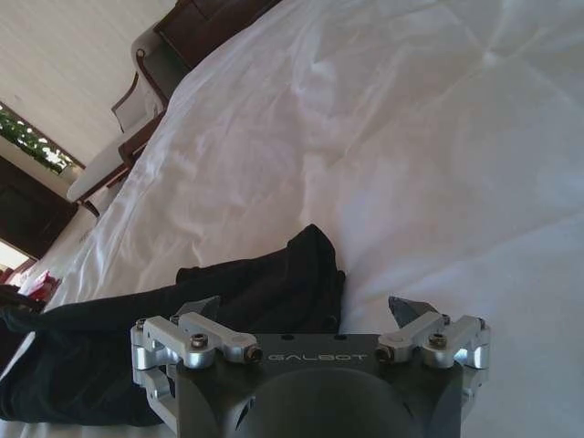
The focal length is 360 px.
Depth estimate for the spot at pixel (192, 189), please. Roughly is fine.
Answer:
0.64 metres
Estimate how far from the lens the spot at pixel (213, 200) is. Roughly is fine.
Answer:
0.56 metres
how far is it the spot at pixel (192, 189) to the spot at pixel (493, 41)
Roughly is fine.
Answer:
0.49 metres
